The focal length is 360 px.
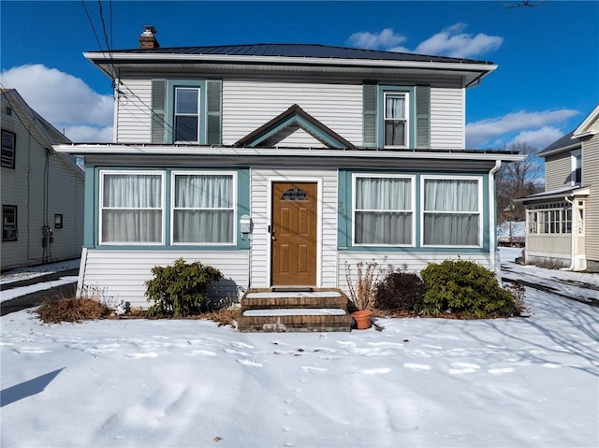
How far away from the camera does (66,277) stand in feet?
40.8

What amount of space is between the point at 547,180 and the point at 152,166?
20.9 metres

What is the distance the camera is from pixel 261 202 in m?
7.73

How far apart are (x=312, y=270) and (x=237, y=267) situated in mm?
1600

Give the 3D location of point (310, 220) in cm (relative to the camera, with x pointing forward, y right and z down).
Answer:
(779, 23, -8)

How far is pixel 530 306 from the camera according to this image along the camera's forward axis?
26.1 feet

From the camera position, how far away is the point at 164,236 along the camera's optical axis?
7629 mm

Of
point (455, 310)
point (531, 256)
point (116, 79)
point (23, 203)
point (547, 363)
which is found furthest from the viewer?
point (531, 256)

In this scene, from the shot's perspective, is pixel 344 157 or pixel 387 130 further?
pixel 387 130

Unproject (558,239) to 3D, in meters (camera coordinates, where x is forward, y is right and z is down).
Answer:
(16.66, 11.98, 0.74)

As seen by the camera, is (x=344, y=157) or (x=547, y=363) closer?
(x=547, y=363)

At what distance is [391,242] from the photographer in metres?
7.96

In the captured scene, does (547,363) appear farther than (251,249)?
No

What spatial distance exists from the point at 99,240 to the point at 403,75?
8.26 metres

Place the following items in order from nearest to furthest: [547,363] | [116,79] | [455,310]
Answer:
[547,363] → [455,310] → [116,79]

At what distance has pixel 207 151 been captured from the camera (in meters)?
7.40

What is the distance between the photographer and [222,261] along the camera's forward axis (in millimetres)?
7637

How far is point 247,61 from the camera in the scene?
29.4ft

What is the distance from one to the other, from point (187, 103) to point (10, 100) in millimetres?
10216

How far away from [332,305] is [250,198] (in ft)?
9.36

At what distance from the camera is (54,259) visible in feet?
54.9

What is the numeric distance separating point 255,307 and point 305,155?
3234 mm

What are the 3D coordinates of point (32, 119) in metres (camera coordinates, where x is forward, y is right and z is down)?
(15.23, -11.30, -4.43)
